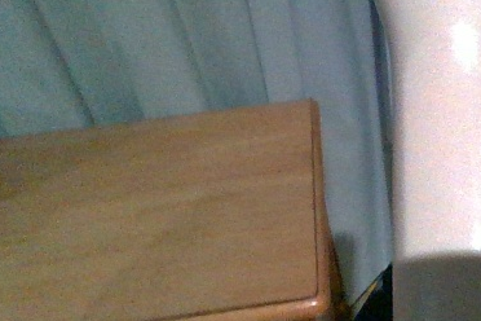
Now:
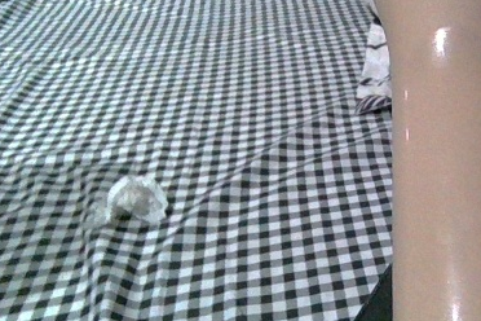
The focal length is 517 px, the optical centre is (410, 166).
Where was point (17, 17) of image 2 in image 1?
out of view
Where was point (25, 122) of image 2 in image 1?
out of view
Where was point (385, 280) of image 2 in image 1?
on the gripper
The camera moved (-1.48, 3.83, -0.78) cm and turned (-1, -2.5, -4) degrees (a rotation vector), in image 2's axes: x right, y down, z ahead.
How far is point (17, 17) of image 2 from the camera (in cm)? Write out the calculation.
Match in image 1: out of view, so can't triangulate
Depth by eye ≈ 102.1 cm
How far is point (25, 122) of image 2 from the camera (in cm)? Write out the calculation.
Match in image 1: out of view, so can't triangulate
Depth by eye ≈ 70.5 cm
